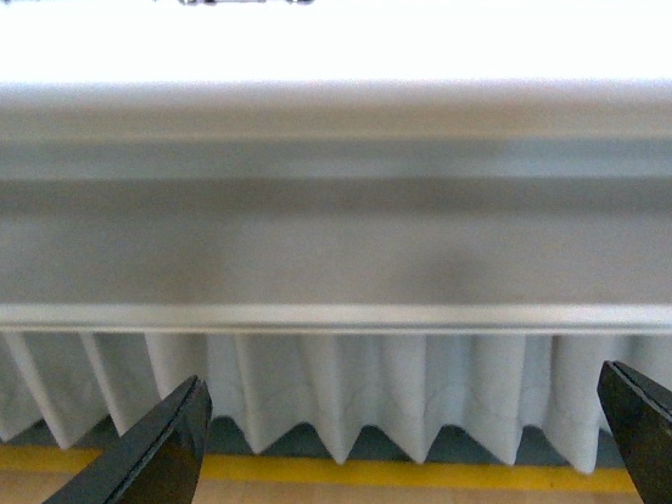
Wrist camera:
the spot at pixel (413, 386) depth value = 74.6 centimetres
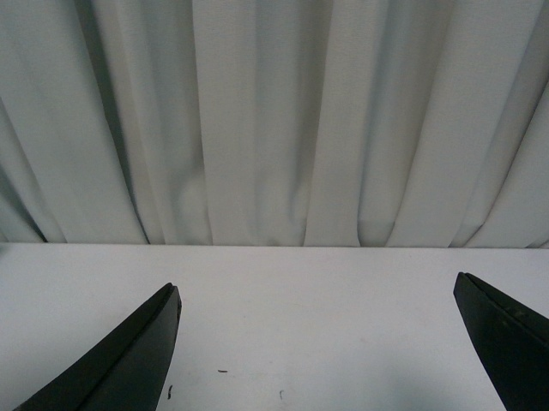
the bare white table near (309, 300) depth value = 44.6 centimetres
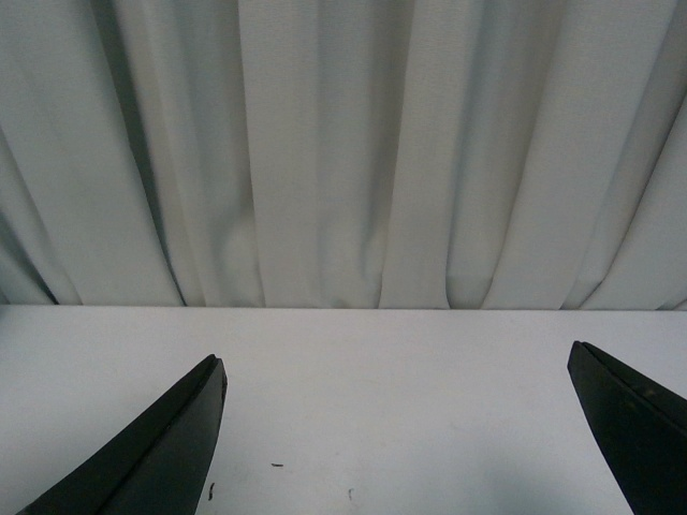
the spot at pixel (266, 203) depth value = 43.4 centimetres
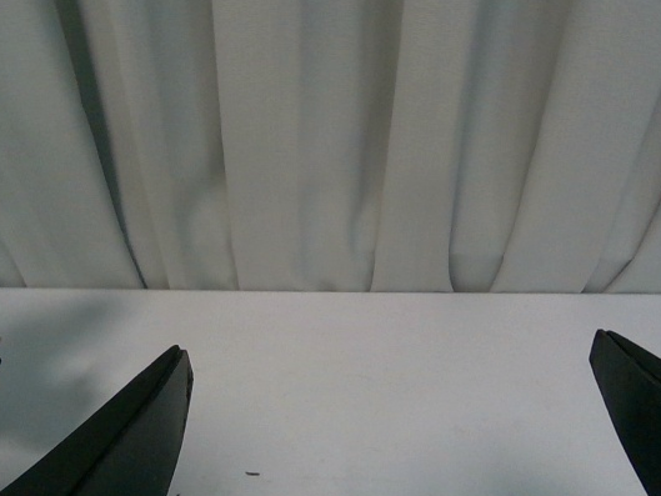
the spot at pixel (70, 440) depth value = 7.3 centimetres
